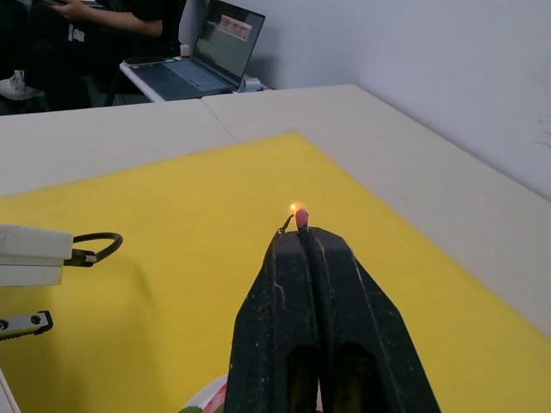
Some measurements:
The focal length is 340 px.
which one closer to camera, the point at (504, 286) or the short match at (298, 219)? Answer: the short match at (298, 219)
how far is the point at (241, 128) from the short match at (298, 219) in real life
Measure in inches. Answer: roughly 17.7 in
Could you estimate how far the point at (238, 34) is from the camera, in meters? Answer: roughly 0.988 m
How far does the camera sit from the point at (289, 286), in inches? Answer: roughly 2.6 in
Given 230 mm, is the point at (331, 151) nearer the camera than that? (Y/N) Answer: N
